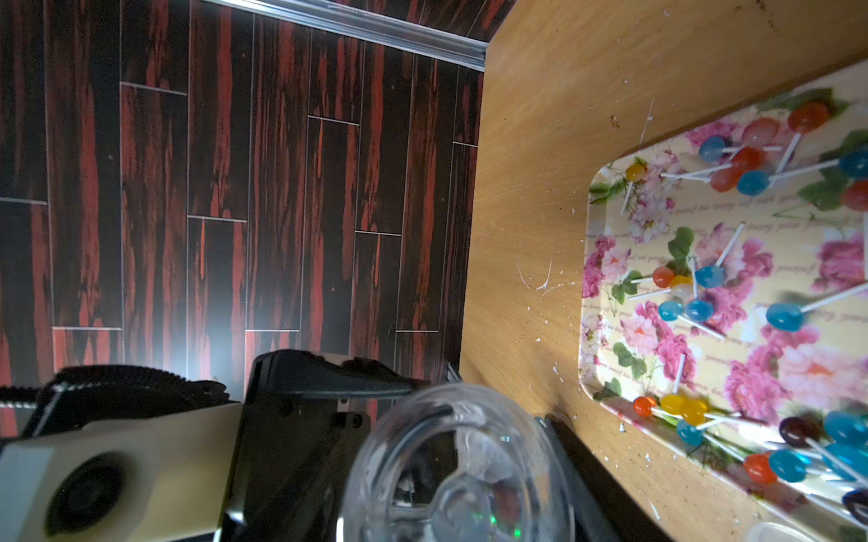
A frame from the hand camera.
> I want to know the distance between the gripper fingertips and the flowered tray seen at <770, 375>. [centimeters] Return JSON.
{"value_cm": 20.7}
